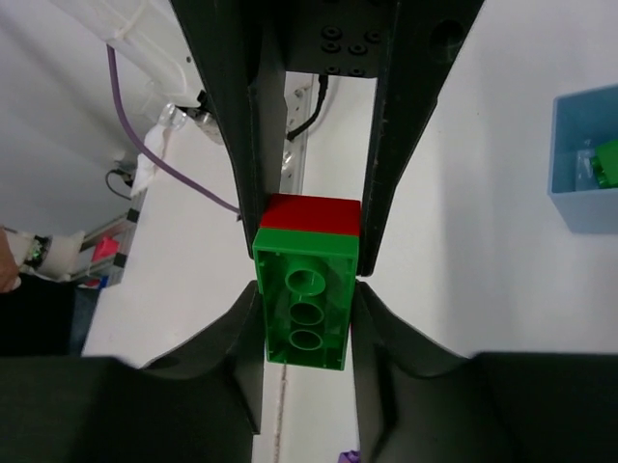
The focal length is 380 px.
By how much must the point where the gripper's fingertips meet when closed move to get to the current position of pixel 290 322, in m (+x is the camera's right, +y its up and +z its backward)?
(-0.007, -0.011, 0.008)

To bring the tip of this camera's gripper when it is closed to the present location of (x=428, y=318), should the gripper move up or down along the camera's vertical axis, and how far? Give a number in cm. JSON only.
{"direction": "down", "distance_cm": 5.0}

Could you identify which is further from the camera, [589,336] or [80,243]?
[80,243]

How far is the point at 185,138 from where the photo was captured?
0.846 metres

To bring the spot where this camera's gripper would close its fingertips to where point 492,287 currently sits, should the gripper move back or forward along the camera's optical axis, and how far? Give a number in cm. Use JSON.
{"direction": "forward", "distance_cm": 15.5}

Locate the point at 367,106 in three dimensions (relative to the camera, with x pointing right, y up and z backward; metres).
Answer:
(0.065, 0.165, -0.483)

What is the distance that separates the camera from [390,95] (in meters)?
0.098

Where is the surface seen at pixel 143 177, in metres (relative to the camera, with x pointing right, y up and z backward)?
(-0.420, 0.142, -0.921)

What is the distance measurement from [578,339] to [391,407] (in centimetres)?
25.1

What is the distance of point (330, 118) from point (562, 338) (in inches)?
15.17

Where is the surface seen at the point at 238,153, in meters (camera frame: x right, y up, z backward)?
(-0.023, 0.025, -0.114)

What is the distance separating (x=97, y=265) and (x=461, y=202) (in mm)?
851

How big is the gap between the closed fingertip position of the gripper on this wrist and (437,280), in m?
0.219

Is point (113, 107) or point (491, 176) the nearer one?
point (491, 176)

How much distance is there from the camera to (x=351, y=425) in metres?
0.342

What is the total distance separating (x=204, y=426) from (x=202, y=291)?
54.3cm

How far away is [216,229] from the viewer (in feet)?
2.011

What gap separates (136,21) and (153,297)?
464 mm

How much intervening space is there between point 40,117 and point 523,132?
131.8cm

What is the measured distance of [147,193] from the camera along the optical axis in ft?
2.896

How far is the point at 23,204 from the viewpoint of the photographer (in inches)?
62.24

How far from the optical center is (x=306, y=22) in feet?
0.415

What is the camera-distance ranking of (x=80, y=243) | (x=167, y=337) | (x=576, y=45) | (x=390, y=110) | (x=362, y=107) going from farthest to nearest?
1. (x=80, y=243)
2. (x=167, y=337)
3. (x=362, y=107)
4. (x=576, y=45)
5. (x=390, y=110)

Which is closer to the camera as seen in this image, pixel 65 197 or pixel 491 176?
pixel 491 176

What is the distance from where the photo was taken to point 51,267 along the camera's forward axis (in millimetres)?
977

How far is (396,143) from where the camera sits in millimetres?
106

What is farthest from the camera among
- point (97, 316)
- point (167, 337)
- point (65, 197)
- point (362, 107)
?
point (65, 197)
